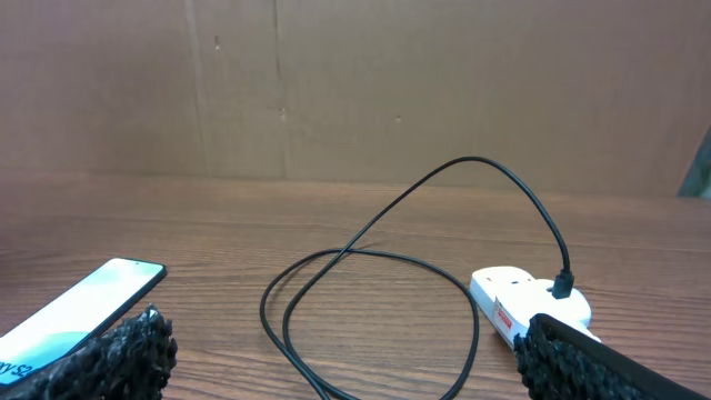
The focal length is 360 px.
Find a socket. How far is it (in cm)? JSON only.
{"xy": [522, 300], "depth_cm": 29.4}
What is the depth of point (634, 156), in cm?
57.3
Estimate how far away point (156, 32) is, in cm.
57.2
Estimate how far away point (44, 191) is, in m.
0.604
